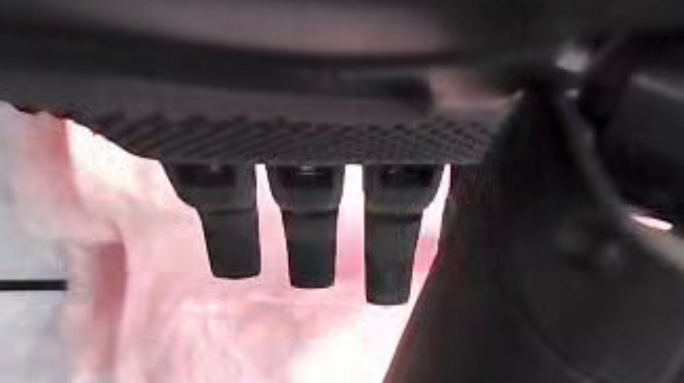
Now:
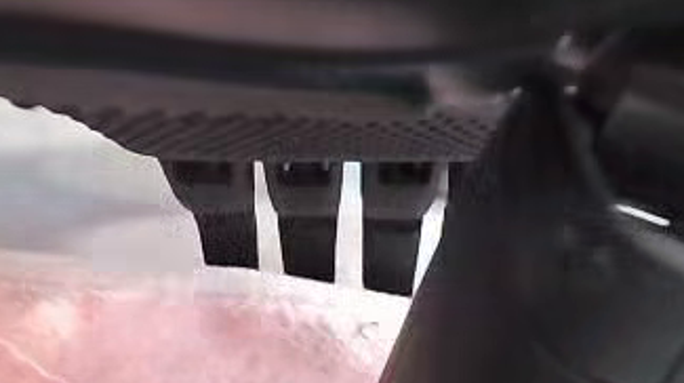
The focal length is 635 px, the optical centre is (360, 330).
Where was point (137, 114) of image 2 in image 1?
on the gripper
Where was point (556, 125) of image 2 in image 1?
on the gripper
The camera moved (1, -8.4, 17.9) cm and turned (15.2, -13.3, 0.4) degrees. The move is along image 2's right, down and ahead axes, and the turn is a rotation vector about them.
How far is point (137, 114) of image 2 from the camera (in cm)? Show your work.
In image 1: it moves with the camera, so can't triangulate
Depth by eye ≈ 5.3 cm
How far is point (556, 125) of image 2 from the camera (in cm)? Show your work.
In image 1: it moves with the camera, so can't triangulate
Depth by eye ≈ 7.4 cm
